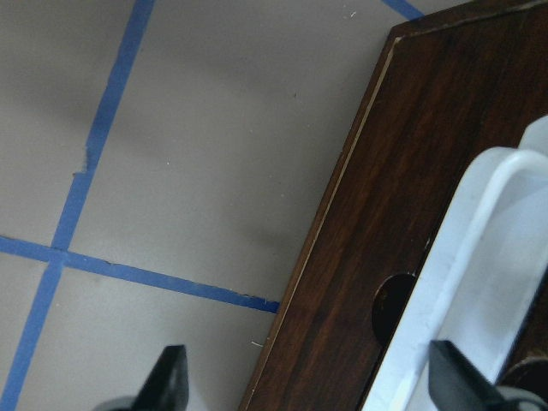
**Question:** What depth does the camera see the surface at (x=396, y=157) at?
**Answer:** roughly 24.0 cm

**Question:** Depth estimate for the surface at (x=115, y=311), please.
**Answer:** roughly 26.4 cm

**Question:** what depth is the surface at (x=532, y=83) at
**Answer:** roughly 17.2 cm

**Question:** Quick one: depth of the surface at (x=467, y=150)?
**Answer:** roughly 19.4 cm

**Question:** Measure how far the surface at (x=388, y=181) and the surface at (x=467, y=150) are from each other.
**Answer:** roughly 5.5 cm

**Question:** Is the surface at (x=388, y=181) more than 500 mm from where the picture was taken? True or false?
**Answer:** false

